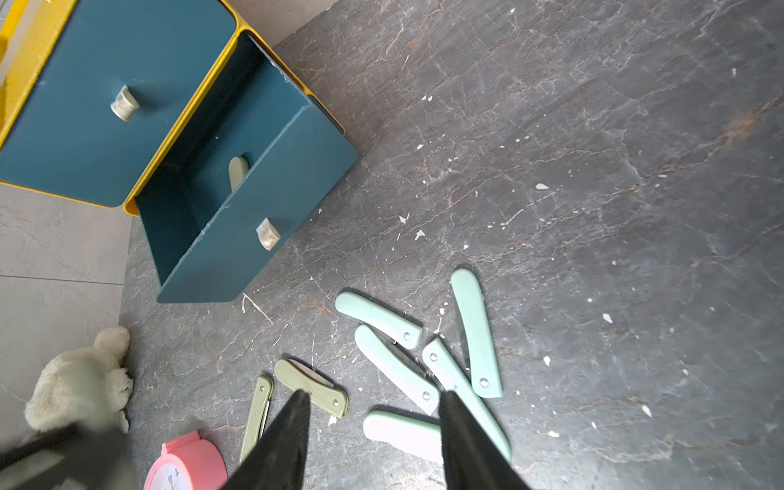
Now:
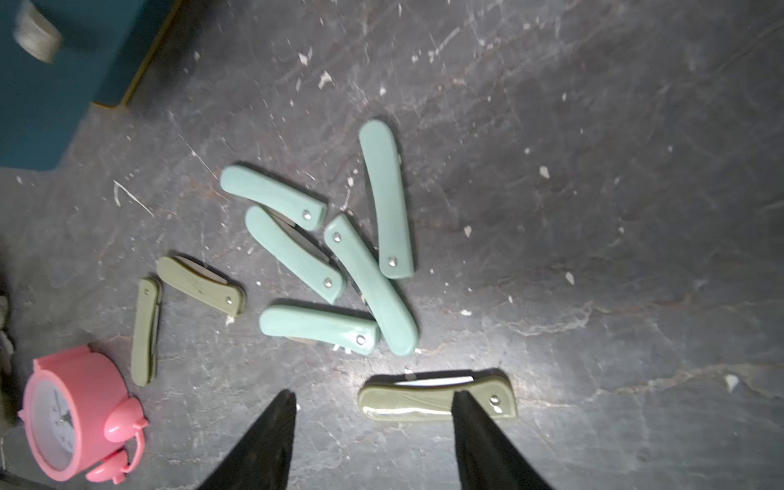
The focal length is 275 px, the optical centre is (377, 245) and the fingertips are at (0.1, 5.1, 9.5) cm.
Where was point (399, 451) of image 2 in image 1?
out of view
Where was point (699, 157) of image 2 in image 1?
[739, 317]
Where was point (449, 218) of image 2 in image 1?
[529, 348]
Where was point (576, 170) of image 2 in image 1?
[635, 319]
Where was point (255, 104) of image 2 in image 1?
[364, 247]
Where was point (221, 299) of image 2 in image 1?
[329, 401]
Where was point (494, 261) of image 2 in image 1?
[574, 388]
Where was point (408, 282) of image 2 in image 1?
[497, 401]
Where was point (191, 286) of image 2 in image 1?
[303, 387]
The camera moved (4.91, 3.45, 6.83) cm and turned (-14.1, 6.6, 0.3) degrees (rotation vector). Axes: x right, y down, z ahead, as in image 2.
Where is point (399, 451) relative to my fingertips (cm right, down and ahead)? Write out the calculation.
Same point in image 1: out of view, so can't triangulate
Depth by eye ≈ 19.0 cm
Right of the camera ≈ 1.6 cm
Down from the camera ≈ 13.3 cm
From the fingertips = (right, down, depth) − fingertips = (1.6, 13.3, 19.0) − (0.1, 5.1, 9.5) = (1.5, 8.2, 9.5) cm
Would the fingertips close on that exact spot? no
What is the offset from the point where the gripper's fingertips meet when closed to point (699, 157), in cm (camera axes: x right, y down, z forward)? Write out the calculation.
Same point in image 1: (739, 317)
Lens distortion: small, but non-square pixels can throw off triangulation
Depth by eye ≈ 13.3 cm
Right of the camera ≈ 15.6 cm
Down from the camera ≈ -4.0 cm
From the fingertips = (right, down, depth) − fingertips = (15.6, -4.0, 13.3) − (0.1, 5.1, 9.5) = (15.5, -9.1, 3.8) cm
Would the fingertips close on that exact spot? no
